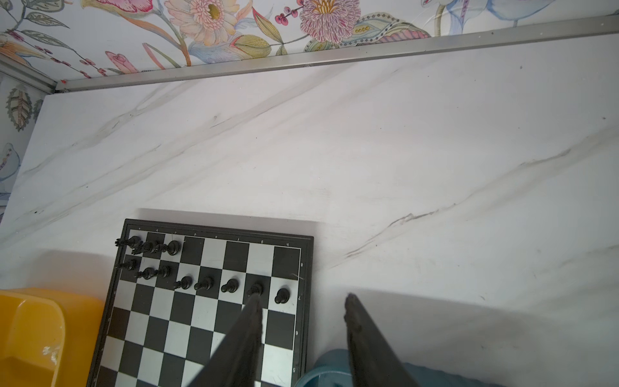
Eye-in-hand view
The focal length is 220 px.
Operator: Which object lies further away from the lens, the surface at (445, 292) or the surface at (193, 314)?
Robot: The surface at (193, 314).
